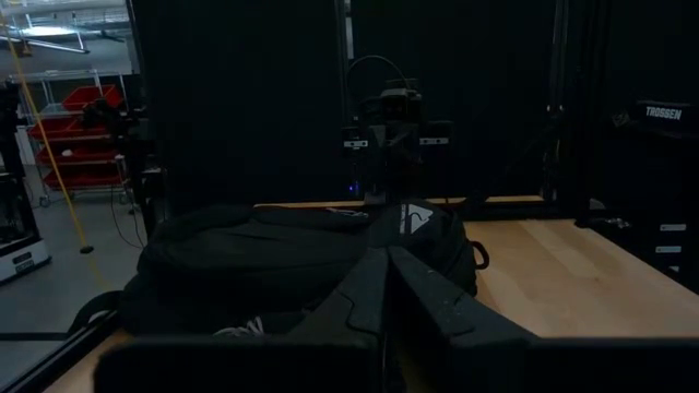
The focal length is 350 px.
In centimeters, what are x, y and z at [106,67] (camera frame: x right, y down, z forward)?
(-244.0, -132.1, 347.4)

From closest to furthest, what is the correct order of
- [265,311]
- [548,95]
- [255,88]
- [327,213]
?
[265,311] → [327,213] → [548,95] → [255,88]

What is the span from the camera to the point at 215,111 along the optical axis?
1.303 meters

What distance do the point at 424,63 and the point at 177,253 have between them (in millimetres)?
970

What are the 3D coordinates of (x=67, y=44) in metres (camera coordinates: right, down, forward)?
(-2.858, -1.564, 3.507)

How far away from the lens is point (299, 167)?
51.13 inches

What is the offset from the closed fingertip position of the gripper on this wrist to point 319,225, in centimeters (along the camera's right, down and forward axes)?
(-5.8, 1.8, 40.9)

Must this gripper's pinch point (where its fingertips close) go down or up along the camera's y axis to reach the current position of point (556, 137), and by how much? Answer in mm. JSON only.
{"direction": "up", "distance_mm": 157}

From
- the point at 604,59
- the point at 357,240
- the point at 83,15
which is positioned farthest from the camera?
the point at 83,15

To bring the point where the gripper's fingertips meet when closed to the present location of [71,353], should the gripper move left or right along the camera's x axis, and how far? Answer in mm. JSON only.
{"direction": "left", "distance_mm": 314}

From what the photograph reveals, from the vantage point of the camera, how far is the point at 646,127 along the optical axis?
0.714 m

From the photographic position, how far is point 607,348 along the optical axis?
34 millimetres

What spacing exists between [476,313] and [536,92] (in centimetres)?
120.5

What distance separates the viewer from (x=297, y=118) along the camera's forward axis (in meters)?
1.253

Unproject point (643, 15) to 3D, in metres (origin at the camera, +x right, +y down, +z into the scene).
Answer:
(0.632, -0.399, 0.758)

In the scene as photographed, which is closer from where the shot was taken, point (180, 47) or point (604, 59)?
point (604, 59)

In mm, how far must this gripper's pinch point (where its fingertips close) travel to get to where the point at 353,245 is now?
327

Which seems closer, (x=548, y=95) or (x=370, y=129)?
(x=370, y=129)

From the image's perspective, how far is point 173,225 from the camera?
0.493 metres

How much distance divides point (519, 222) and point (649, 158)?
300 mm

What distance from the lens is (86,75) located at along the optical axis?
10.622 feet

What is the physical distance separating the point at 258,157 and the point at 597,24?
1.061 m

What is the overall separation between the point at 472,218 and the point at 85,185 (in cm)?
384.2

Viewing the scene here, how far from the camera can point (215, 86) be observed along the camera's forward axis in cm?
127.8

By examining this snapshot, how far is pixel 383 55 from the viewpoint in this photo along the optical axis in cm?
114.4

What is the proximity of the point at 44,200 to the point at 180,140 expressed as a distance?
3.286m
